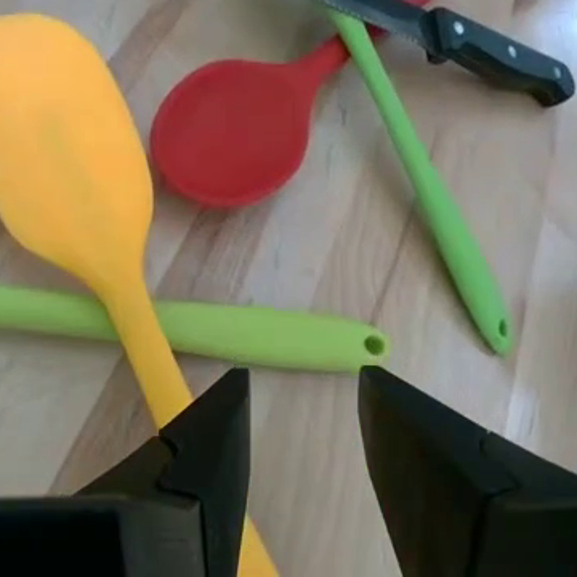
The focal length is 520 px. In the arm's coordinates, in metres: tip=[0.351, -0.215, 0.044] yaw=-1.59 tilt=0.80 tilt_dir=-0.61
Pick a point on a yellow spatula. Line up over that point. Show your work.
Yellow spatula: pixel (64, 177)
Where the gripper would land: (215, 400)
Error right in the image ~ -0.048 m
Error up in the image ~ 0.048 m
Image right, in the arm's axes = (cos(yaw), sin(yaw)) = (cos(-1.59), sin(-1.59)) = (-0.019, -1.000)
Image up, in the arm's axes = (-sin(yaw), cos(yaw)) = (1.000, -0.019)
Move = error right * image right + error up * image up = -0.048 * (-0.019, -1.000) + 0.048 * (1.000, -0.019) = (0.049, 0.047) m
Target = tip + move = (0.351, -0.215) + (0.049, 0.047) = (0.400, -0.168) m
Distance to move = sqrt(0.049**2 + 0.047**2) = 0.068 m
Already lined up (within 0.02 m)? 0.068 >= 0.02, so no
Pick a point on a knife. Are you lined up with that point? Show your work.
Knife: pixel (497, 58)
Where the gripper would land: (215, 400)
Error right in the image ~ 0.117 m
Error up in the image ~ 0.146 m
Image right, in the arm's axes = (cos(yaw), sin(yaw)) = (cos(-1.59), sin(-1.59)) = (-0.019, -1.000)
Image up, in the arm's axes = (-sin(yaw), cos(yaw)) = (1.000, -0.019)
Move = error right * image right + error up * image up = 0.117 * (-0.019, -1.000) + 0.146 * (1.000, -0.019) = (0.144, -0.120) m
Target = tip + move = (0.351, -0.215) + (0.144, -0.120) = (0.495, -0.335) m
Distance to move = sqrt(0.144**2 + (-0.120)**2) = 0.187 m
Lined up (within 0.02 m)? 0.187 >= 0.02, so no
